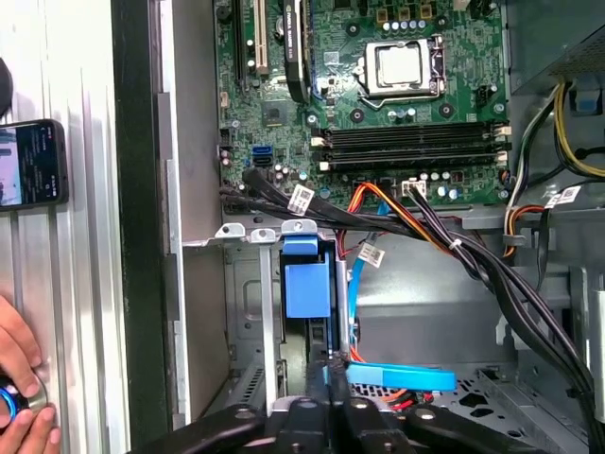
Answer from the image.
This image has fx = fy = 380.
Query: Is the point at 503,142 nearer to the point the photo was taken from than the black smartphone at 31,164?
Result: yes
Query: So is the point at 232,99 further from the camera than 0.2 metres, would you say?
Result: yes
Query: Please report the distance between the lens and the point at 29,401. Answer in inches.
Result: 13.4 inches
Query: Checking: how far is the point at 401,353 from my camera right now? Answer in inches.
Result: 13.1 inches
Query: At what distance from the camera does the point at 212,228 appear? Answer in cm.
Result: 29.6 centimetres
